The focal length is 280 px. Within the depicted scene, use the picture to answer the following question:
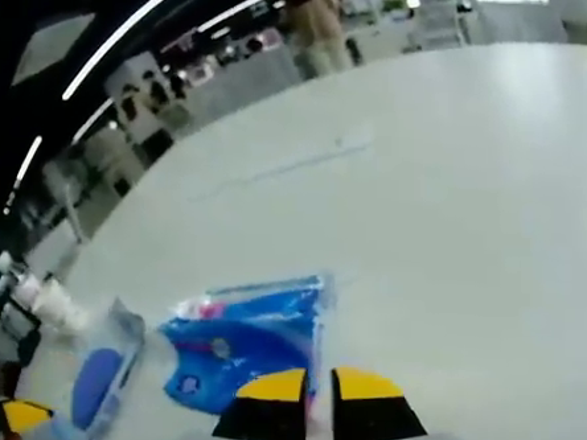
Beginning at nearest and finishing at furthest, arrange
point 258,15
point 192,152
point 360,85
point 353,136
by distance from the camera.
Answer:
point 353,136 < point 360,85 < point 192,152 < point 258,15

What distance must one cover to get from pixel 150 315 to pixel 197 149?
22.42 inches

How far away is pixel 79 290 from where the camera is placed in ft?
1.40

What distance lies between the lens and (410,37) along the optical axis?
2.46 metres

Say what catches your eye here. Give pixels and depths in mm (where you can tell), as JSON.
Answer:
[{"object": "blue wrapped pack", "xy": [246, 337], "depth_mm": 169}, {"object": "clear plastic packet", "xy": [93, 389]}]

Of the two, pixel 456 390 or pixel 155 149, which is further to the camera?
pixel 155 149

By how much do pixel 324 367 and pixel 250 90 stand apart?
3.03 meters

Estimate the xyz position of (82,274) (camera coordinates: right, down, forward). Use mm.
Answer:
(-468, 106, 482)

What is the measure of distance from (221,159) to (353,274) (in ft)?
1.41

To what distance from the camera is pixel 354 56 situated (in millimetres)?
2441

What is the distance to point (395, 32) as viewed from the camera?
8.000 feet

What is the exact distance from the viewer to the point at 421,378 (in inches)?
4.82

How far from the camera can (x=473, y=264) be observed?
158 mm

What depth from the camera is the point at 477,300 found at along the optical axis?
0.456 ft

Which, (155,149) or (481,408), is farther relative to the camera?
(155,149)

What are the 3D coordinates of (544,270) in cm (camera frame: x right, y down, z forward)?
(16.3, 2.9, 12.7)

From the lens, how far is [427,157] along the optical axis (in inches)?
10.59

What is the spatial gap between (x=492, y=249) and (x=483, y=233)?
17mm
